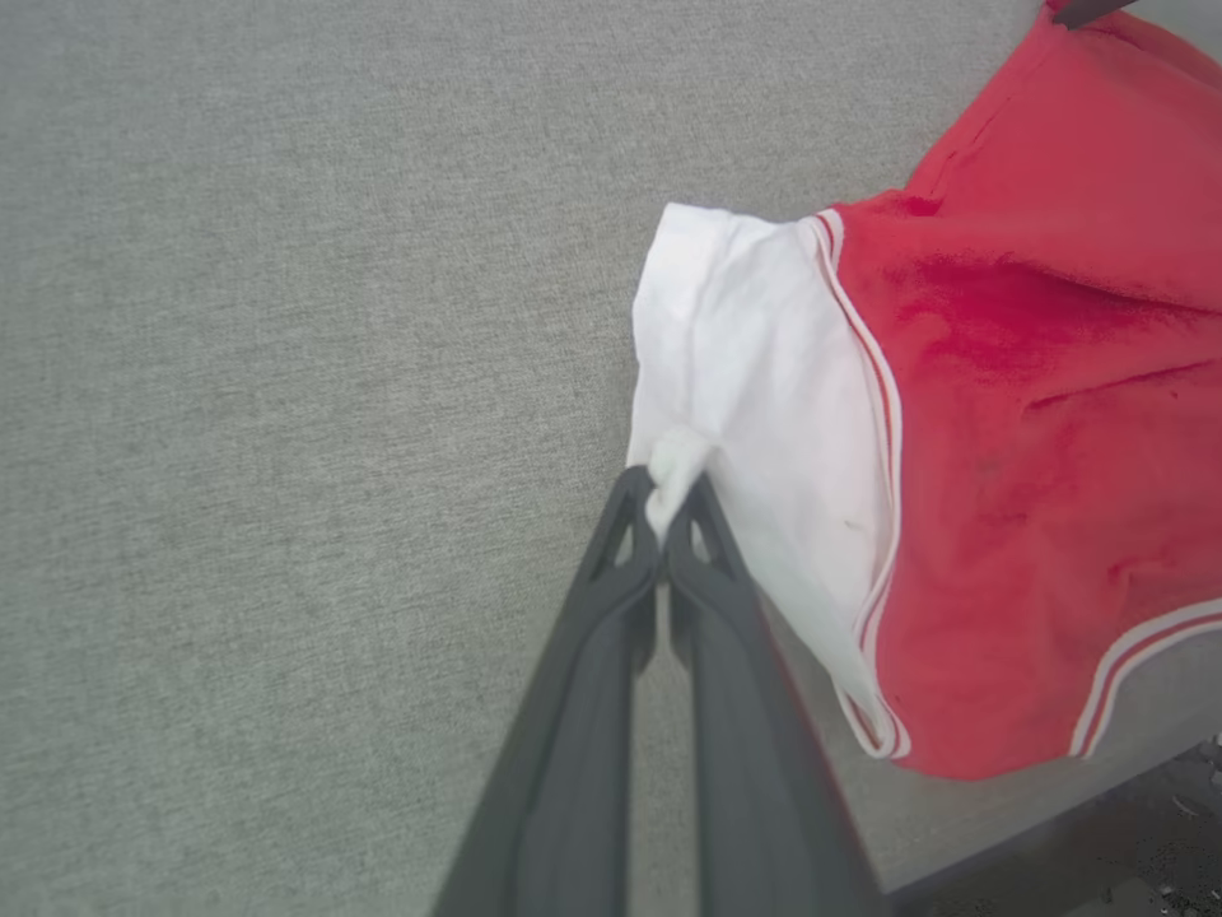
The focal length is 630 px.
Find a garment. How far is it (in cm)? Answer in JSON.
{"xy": [1071, 392], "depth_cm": 21.6}
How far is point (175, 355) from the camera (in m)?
0.18
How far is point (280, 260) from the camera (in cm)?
19.5
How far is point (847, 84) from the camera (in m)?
0.26
